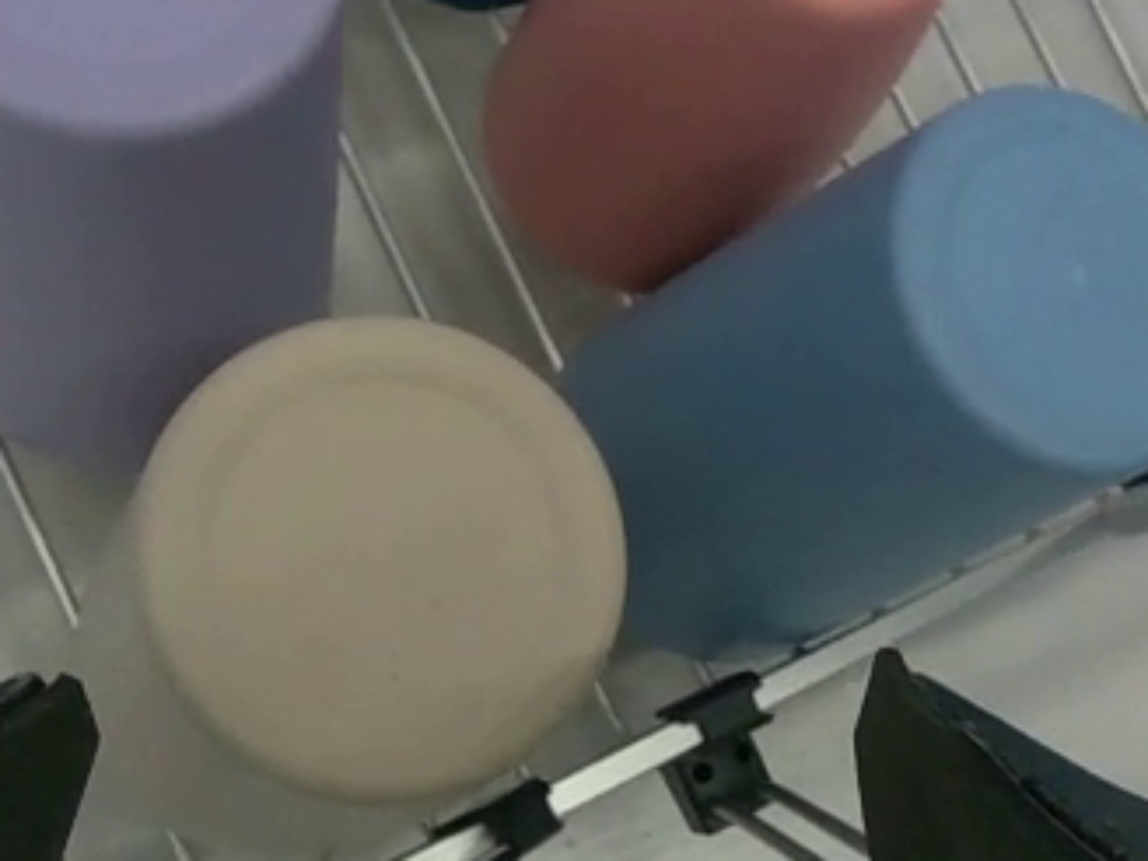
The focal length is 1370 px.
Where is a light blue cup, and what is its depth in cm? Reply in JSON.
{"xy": [981, 330], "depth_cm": 18.8}
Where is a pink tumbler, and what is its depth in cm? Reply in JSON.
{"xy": [733, 8], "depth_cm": 22.6}
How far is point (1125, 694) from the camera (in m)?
0.39
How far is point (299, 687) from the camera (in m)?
0.16
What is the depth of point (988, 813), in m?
0.11
